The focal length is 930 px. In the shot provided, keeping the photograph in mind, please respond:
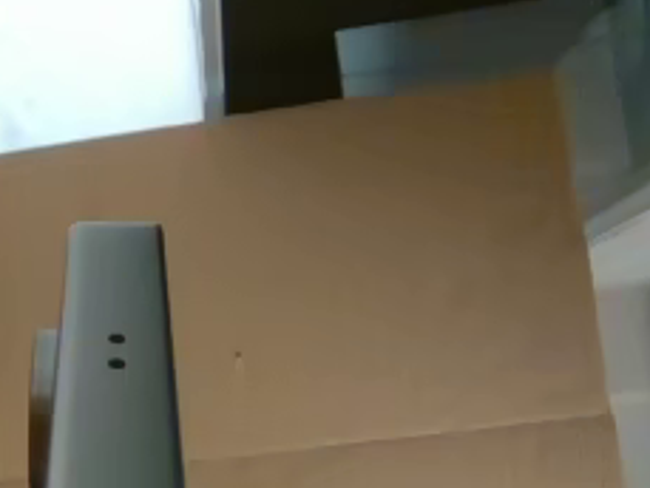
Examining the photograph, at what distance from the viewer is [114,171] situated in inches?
45.31

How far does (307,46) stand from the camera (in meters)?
1.175

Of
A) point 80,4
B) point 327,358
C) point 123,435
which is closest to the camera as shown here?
point 123,435

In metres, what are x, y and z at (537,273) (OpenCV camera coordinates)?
(0.235, 0.037, 1.133)

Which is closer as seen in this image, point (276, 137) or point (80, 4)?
point (80, 4)

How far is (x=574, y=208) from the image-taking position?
115.0cm

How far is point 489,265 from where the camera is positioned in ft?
3.715

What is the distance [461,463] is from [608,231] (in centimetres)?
235.1

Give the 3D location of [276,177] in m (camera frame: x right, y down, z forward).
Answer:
(-0.064, -0.080, 1.147)

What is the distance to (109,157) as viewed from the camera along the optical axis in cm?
115.5

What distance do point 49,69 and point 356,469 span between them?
56.4 centimetres

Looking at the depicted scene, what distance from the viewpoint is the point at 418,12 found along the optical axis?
1206mm

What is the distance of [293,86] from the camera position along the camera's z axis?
117.6 cm

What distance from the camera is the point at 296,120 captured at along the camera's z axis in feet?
3.817

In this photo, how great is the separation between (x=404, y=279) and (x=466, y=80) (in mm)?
254

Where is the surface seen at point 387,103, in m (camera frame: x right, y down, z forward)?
(0.067, -0.166, 1.169)

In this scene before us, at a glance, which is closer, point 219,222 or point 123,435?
point 123,435

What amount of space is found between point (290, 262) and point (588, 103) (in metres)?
2.719

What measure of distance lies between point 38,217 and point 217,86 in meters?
0.282

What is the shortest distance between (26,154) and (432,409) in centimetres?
59.4

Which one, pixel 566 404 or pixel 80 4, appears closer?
pixel 80 4

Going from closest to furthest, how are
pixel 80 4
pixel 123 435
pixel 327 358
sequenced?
pixel 123 435 → pixel 80 4 → pixel 327 358

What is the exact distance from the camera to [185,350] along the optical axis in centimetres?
110.0
